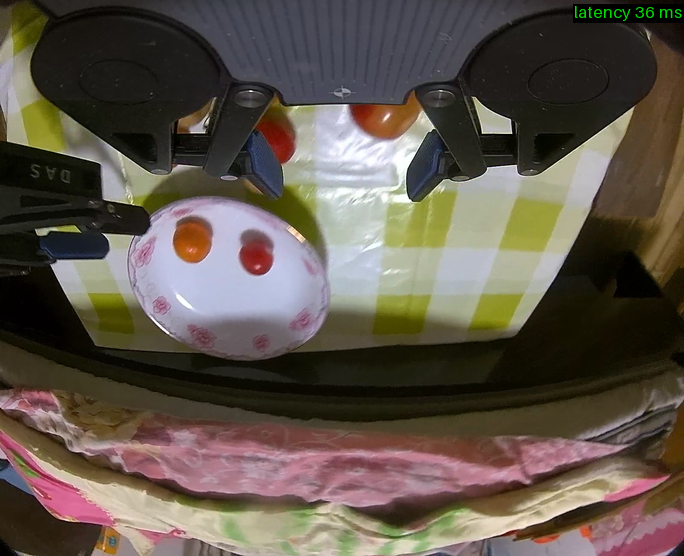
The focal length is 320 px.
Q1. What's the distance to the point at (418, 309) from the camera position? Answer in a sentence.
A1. I'd estimate 32.1 cm.

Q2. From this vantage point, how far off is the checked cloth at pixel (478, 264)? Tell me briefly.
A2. Somewhere near 28.5 cm.

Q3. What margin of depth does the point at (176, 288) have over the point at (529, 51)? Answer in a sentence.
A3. I'd say 24.1 cm.

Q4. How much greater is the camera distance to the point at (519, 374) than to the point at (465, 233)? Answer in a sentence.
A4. I'd say 7.2 cm.

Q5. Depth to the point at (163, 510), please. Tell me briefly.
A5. Somewhere near 26.0 cm.

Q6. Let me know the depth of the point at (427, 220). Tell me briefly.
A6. About 25.6 cm.

